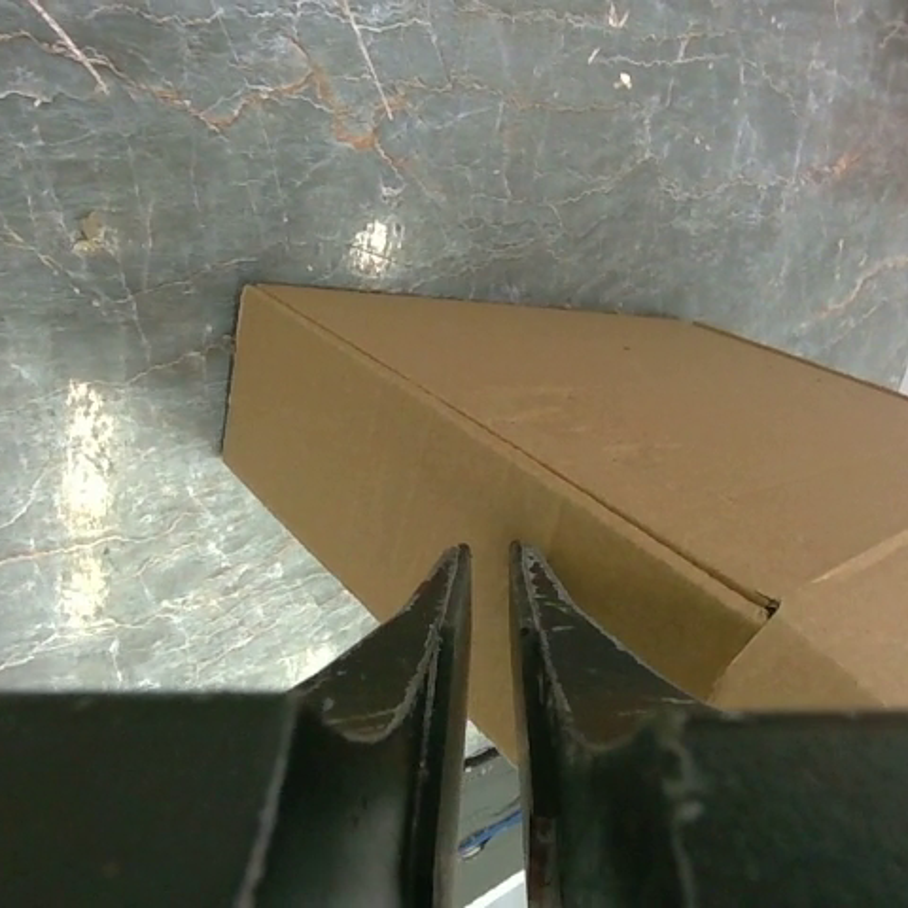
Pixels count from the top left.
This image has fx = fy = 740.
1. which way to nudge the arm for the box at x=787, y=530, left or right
right
